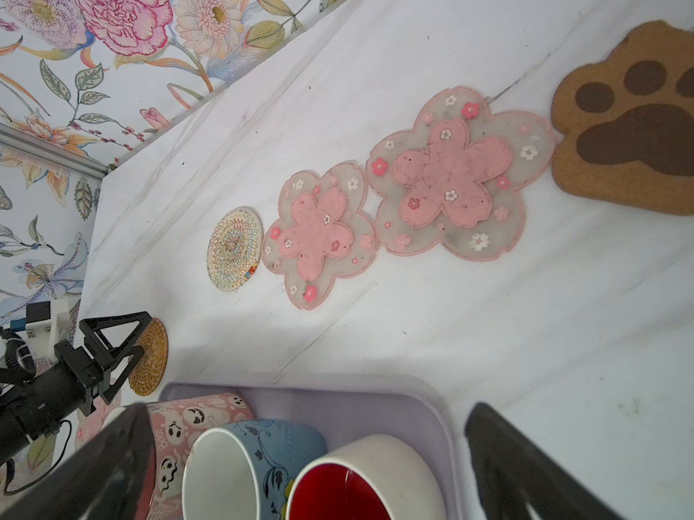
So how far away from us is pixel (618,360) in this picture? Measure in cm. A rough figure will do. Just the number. 23
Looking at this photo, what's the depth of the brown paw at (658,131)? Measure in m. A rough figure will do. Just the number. 0.23
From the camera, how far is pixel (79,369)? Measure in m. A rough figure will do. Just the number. 0.34
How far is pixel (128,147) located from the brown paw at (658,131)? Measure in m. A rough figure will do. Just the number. 0.87
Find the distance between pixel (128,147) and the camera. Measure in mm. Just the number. 690
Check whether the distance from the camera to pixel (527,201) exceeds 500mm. No.
